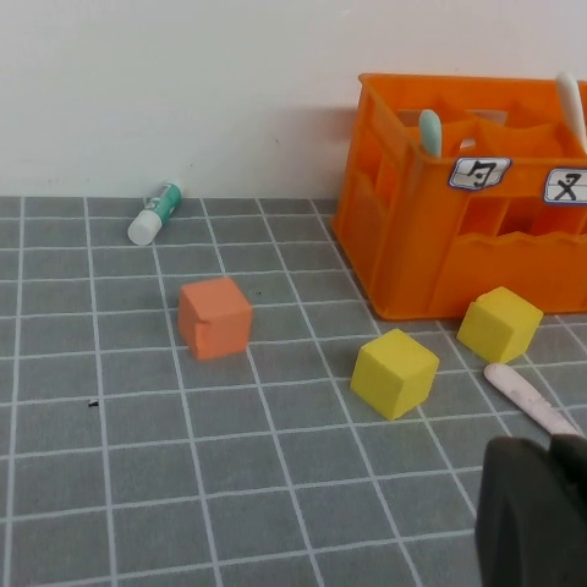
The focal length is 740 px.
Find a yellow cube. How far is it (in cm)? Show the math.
Position in the image: (394, 373)
Edge pixels: (368, 402), (418, 343)
Apparent span = √((418 - 368)² + (402 - 343)²) = 77 px
True span ≈ 4.8 cm
Distance = focal length × true span / apparent span = 740 × 4.8 / 77 = 46.1 cm
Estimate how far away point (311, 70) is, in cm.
58.5
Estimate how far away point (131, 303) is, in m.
0.512
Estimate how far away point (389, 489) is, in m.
0.410
